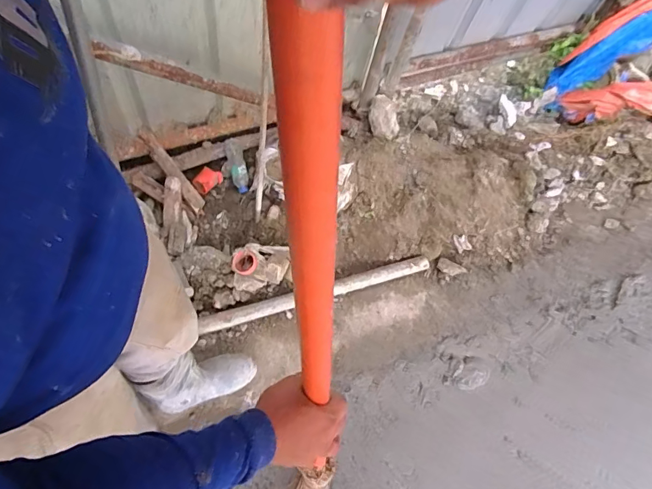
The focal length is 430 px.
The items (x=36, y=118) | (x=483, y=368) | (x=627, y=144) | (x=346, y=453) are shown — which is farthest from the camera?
(x=627, y=144)

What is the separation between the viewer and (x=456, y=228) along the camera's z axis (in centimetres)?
160.0

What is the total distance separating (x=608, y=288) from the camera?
1.636 meters

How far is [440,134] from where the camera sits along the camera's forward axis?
5.661 ft

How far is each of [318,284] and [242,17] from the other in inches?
43.62

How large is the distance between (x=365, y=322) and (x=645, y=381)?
903mm

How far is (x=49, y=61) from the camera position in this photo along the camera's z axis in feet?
0.756

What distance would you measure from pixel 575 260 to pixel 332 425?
148.5cm

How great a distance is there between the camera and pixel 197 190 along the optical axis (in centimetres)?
150.8

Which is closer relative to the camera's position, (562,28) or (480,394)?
(480,394)

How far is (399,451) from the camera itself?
1.326m

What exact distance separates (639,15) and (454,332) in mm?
1417

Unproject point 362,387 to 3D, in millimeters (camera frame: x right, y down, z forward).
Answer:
(110, 451, 1387)

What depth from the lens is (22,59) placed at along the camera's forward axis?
0.213 meters

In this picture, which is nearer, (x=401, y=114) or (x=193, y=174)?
(x=193, y=174)

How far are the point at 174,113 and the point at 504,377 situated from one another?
139.9 centimetres

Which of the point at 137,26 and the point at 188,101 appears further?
the point at 188,101

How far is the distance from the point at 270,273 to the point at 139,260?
3.244 ft

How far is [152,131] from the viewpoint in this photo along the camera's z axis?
140.0 cm

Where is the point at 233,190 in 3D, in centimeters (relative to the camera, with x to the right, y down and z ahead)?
(-33.3, -19.4, 153.2)

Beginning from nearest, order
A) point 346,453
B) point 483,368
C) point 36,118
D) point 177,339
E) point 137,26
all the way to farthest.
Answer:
point 36,118 → point 177,339 → point 137,26 → point 346,453 → point 483,368

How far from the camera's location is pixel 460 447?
133.9cm

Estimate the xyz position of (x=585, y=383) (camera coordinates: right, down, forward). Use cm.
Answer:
(82.2, 44.3, 147.4)
